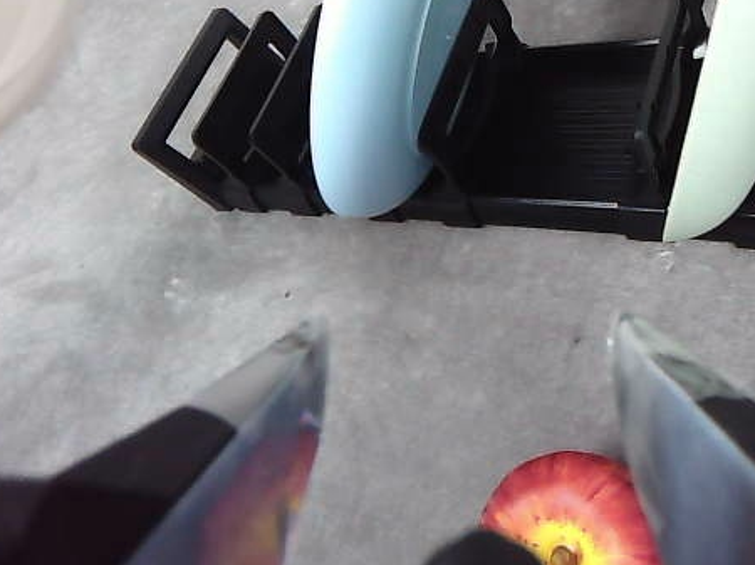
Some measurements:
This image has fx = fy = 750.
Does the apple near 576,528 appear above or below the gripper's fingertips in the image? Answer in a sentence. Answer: In the image, the apple near 576,528 is below the gripper's fingertips.
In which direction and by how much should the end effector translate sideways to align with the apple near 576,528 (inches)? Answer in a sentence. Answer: Lining my fingers up with the apple near 576,528 takes a sideways move of 1.3 inches to the right.
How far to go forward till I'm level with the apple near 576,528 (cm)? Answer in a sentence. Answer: Ignoring sideways offset, the apple near 576,528 is ahead of the fingertips along the gripper's pointing direction by 7.6 centimeters.
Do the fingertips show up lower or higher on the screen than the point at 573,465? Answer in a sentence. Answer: In the frame, the fingertips appear higher than the point at 573,465.
